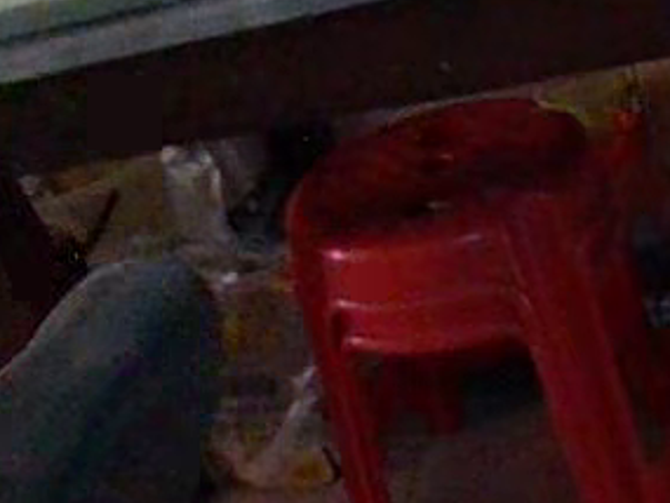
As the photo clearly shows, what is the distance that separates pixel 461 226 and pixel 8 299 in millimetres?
384

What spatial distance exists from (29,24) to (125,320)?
63.1 cm

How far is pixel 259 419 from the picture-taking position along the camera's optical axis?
1.27 metres

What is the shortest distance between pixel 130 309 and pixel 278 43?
54.6 centimetres

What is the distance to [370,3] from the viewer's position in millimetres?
579

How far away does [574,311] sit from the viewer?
81.3cm

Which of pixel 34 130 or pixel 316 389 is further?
pixel 316 389

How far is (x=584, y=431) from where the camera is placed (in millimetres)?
854

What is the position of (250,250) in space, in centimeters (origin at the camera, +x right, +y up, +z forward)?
(-10.0, 0.1, 117.6)

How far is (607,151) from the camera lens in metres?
1.11

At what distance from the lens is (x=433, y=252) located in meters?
0.81

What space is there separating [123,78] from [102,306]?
611mm

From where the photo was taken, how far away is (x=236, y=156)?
129.9 centimetres

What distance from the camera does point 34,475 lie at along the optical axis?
68 millimetres

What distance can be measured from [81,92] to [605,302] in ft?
1.84

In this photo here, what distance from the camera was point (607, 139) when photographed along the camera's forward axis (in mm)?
1107

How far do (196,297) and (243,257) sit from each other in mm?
1073

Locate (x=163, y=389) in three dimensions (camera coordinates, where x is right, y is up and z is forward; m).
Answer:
(-0.015, -0.012, 0.086)

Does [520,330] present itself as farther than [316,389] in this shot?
No

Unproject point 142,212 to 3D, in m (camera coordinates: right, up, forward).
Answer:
(-0.265, 0.053, 1.383)

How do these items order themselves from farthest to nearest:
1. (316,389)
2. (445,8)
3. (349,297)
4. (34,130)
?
(316,389) → (349,297) → (34,130) → (445,8)

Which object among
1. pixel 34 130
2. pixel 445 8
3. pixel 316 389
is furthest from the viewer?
pixel 316 389
